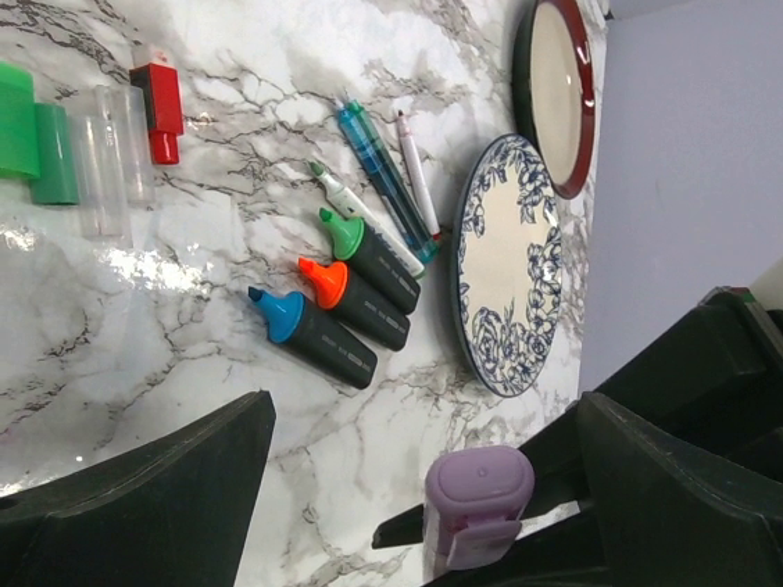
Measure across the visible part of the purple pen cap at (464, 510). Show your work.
Real size ~ 2.4 cm
Endpoints: (424, 516), (526, 502)
Size in the image = sqrt((526 - 424)**2 + (516 - 502)**2) = 103 px
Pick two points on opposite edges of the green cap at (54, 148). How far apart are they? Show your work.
Real size ~ 3.0 cm
Endpoints: (54, 104), (54, 203)
Size in the image = 203 - 104 = 99 px
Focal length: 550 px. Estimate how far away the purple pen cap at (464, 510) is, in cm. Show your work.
Depth = focal length * real size / size in the image = 550 * 2.4 / 103 = 12.8 cm
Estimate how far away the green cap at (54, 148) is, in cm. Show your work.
Depth = focal length * real size / size in the image = 550 * 3.0 / 99 = 16.7 cm
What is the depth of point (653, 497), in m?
0.098
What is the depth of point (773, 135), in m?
0.669
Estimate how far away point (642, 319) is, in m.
0.718
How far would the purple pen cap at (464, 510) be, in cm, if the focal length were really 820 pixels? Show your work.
Depth = focal length * real size / size in the image = 820 * 2.4 / 103 = 19.1 cm
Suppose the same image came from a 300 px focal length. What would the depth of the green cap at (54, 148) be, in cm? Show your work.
Depth = focal length * real size / size in the image = 300 * 3.0 / 99 = 9.1 cm
